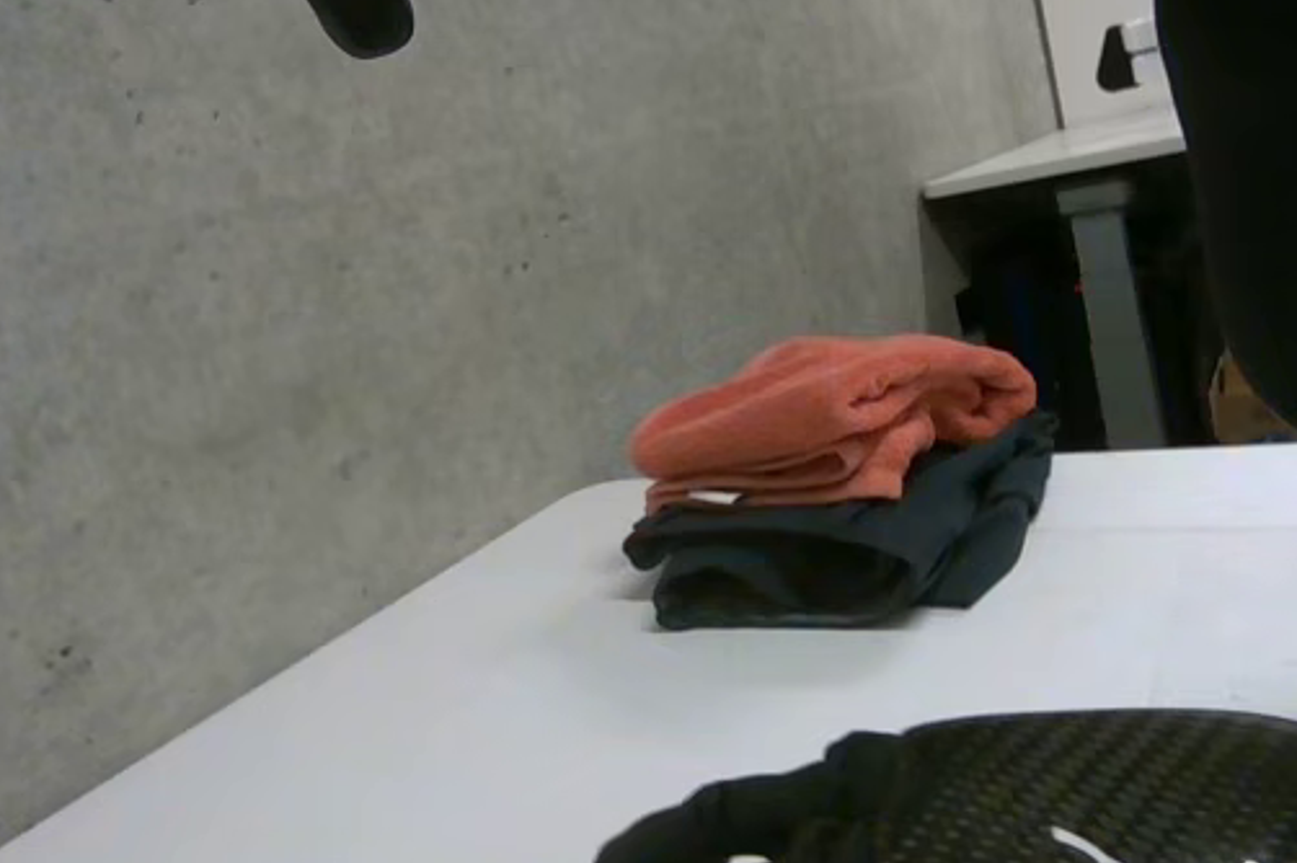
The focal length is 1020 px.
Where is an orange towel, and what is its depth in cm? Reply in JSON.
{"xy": [825, 422], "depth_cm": 54.1}
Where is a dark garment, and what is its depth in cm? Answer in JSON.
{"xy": [848, 564], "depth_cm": 53.8}
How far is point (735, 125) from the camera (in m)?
1.26
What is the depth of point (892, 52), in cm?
173.8
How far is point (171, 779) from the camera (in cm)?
54.8
